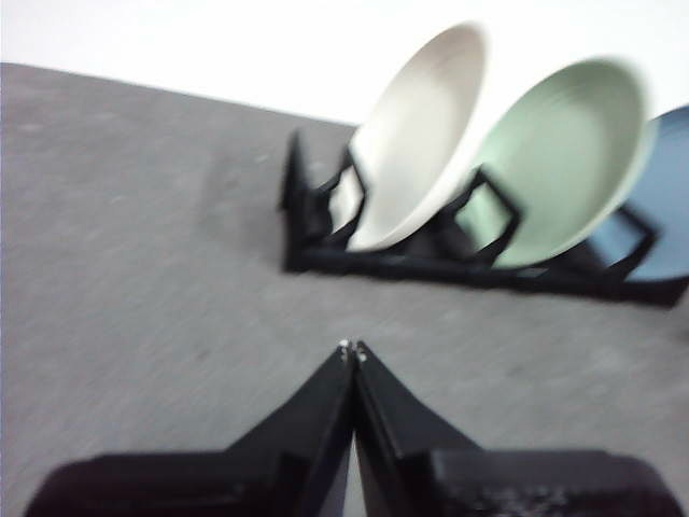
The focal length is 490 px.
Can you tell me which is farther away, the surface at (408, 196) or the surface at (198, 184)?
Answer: The surface at (198, 184).
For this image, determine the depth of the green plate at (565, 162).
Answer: 0.454 metres.
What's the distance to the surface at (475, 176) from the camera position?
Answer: 0.497 metres.
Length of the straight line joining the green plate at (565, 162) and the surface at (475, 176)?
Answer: 0.084 metres.
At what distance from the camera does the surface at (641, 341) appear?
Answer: 0.425 metres.
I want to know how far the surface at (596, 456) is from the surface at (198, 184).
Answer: 0.471 metres.
